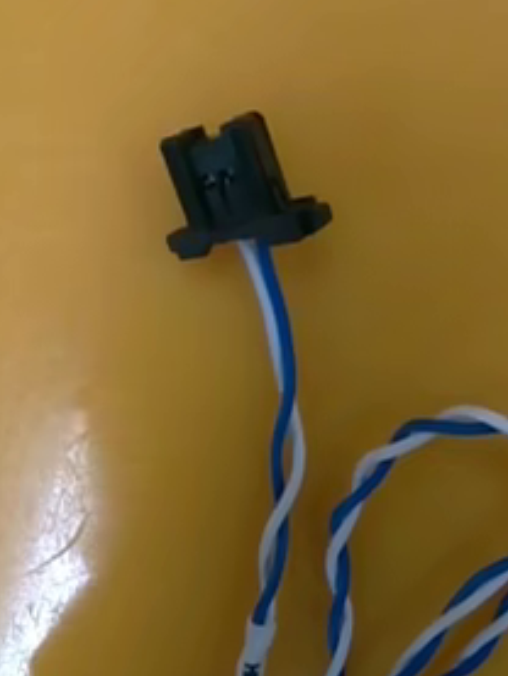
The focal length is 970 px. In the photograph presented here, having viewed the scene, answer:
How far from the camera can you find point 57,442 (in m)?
0.097

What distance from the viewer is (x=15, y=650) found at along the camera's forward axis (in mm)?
106

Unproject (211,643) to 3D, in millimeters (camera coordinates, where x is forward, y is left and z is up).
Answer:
(101, 4, -32)

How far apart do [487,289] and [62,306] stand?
3.9 centimetres

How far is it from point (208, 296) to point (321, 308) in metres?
0.010

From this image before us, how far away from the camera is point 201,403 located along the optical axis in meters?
0.092

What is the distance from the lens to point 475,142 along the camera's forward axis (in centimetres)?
8.1

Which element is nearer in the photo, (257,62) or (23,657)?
(257,62)

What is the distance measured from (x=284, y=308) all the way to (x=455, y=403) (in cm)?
1.8

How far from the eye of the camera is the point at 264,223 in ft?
0.263

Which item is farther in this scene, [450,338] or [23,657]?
[23,657]

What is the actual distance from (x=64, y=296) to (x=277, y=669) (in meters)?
0.044

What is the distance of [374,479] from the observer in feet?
0.296

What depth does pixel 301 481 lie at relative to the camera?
0.093 m

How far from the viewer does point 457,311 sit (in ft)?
0.279

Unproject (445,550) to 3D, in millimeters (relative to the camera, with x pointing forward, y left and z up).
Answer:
(92, -18, -21)

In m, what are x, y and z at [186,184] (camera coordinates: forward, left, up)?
(0.082, 0.006, 0.013)

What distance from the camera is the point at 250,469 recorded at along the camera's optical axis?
0.094 m

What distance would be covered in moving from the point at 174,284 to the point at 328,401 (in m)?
0.018
